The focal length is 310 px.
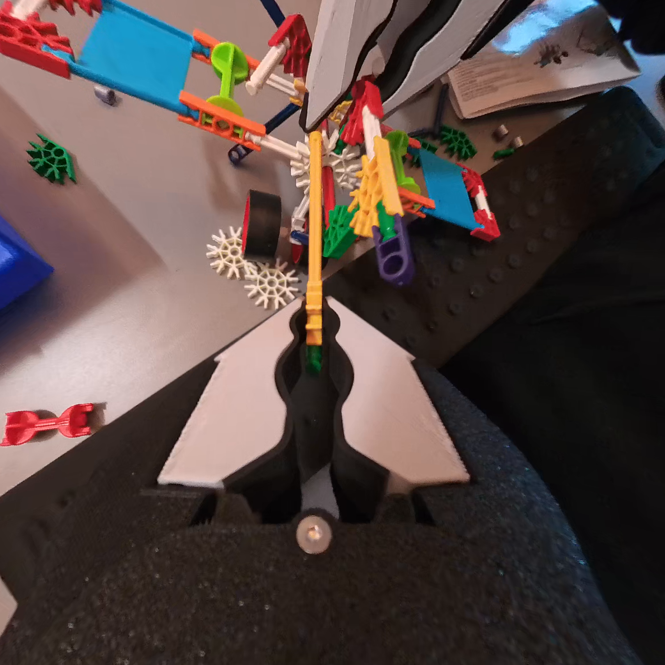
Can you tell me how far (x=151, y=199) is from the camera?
0.710 feet

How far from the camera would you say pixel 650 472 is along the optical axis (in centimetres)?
13.8

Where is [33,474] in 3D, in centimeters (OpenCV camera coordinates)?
(-16.6, 7.8, 16.8)

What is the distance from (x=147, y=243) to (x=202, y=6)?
0.671ft

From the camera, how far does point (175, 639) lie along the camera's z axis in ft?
0.131

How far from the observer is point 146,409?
18.6 centimetres

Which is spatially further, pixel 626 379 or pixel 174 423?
pixel 626 379

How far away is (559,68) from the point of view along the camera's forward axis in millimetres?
291

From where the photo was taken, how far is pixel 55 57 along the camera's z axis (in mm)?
112

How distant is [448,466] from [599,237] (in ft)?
0.823

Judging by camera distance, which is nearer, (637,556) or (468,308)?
(637,556)

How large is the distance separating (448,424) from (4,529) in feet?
0.752

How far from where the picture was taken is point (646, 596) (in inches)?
5.17

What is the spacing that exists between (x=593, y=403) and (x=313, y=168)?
17.9 centimetres

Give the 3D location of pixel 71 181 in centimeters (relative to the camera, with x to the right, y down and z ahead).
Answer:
(-17.8, -10.3, 20.7)

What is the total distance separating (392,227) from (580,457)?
0.150 m

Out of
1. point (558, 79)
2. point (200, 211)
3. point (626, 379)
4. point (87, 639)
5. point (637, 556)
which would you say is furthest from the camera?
point (558, 79)

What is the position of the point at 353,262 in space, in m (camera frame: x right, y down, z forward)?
(0.014, -0.050, 0.225)

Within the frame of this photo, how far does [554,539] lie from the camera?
0.055m

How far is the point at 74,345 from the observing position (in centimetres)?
19.2

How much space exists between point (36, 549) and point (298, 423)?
0.149 m

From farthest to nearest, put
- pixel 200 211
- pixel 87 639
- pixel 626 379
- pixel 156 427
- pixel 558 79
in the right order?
1. pixel 558 79
2. pixel 200 211
3. pixel 626 379
4. pixel 156 427
5. pixel 87 639
